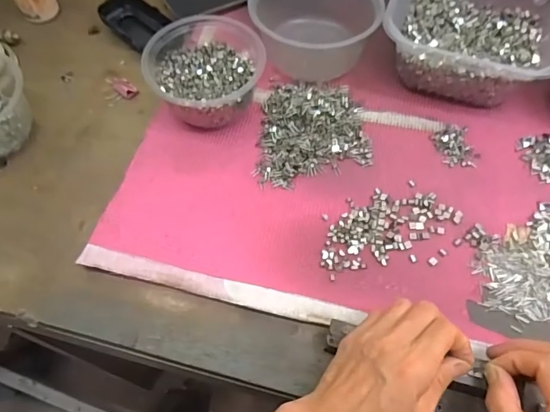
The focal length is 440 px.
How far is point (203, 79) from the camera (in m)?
0.43
